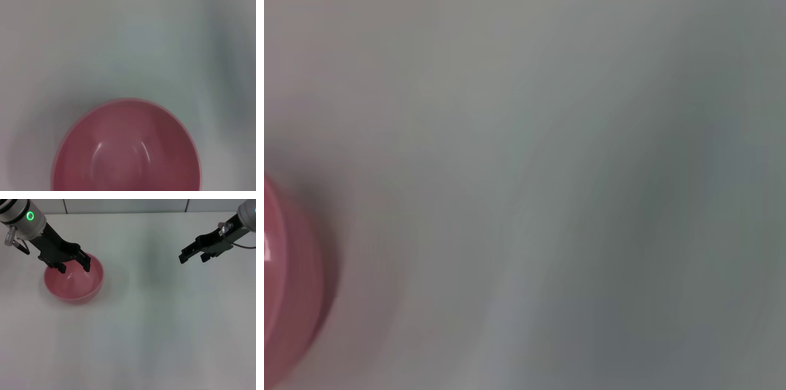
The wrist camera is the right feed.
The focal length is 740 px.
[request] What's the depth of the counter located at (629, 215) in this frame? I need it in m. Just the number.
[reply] 0.392
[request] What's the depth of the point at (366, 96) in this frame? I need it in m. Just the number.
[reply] 0.438
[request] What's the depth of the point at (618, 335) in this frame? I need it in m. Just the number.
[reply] 0.383
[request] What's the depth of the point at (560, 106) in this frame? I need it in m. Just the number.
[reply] 0.409
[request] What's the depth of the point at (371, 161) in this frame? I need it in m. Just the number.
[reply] 0.427
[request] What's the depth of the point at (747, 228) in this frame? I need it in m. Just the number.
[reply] 0.378
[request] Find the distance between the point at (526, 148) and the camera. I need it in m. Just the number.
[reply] 0.409
